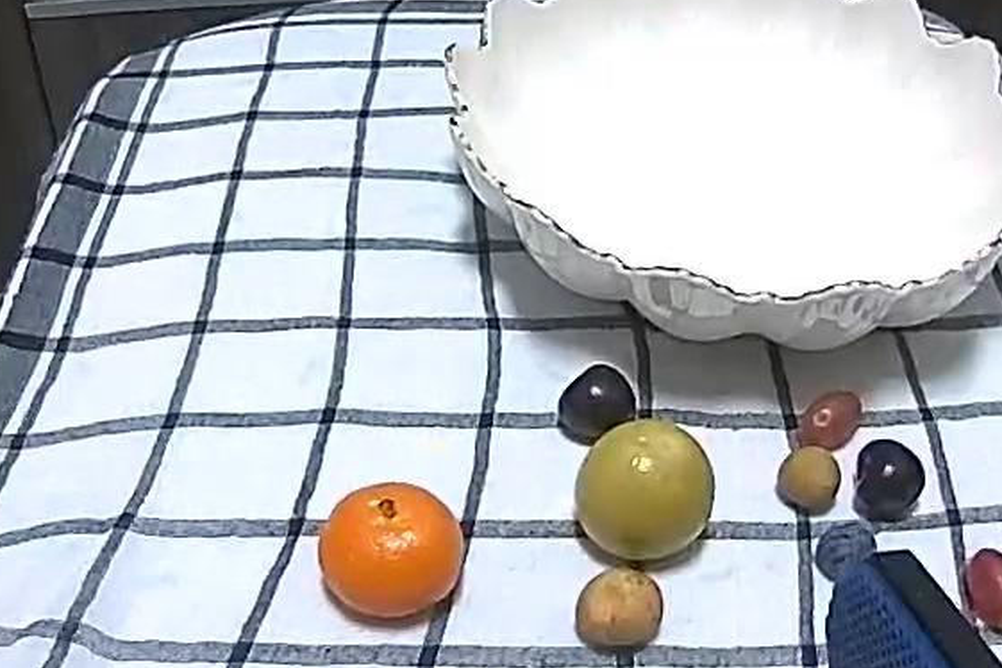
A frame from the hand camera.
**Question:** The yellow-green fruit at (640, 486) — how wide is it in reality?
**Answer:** 1.8 in.

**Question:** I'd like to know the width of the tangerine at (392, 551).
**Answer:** 1.8 in.

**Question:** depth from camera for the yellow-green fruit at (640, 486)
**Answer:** 13.6 in.

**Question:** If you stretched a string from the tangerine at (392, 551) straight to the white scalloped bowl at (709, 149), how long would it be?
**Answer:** 11.9 in.

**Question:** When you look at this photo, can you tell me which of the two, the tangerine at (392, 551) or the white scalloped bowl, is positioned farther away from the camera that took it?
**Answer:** The white scalloped bowl.

